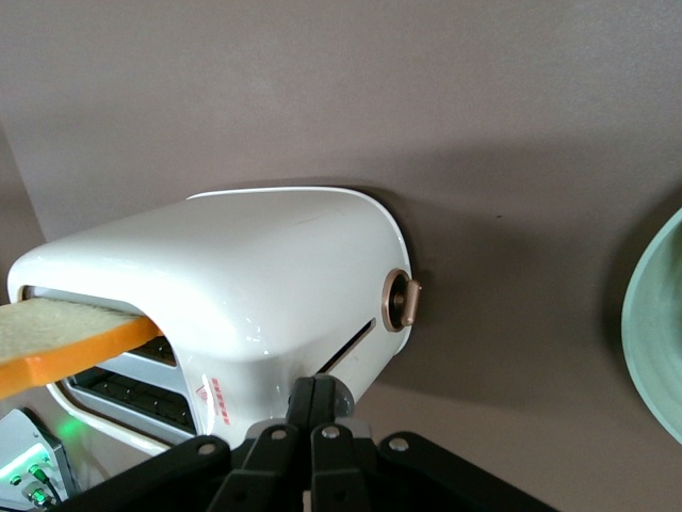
Q1. Find the depth of the toaster button @ (339, 402). (in cm) Number only.
A1. 13.9

Q2. Could you estimate how much farther point (17, 238) is from the camera than point (557, 97) in cm? Number only.
A2. 38.7

Q3. Compare the depth of point (1, 288) and point (303, 188). Which is farther?
A3. point (1, 288)

